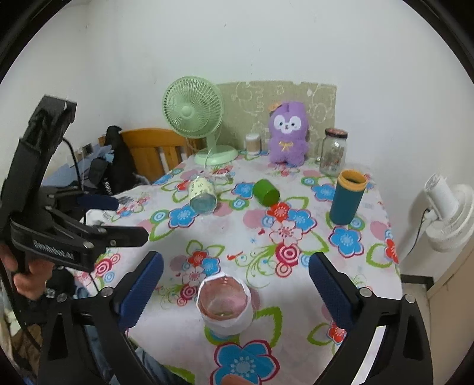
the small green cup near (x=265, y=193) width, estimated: 0.07 m
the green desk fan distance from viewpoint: 0.48 m
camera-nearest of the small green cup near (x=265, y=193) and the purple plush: the small green cup
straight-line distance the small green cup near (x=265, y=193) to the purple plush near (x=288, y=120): 0.30 m
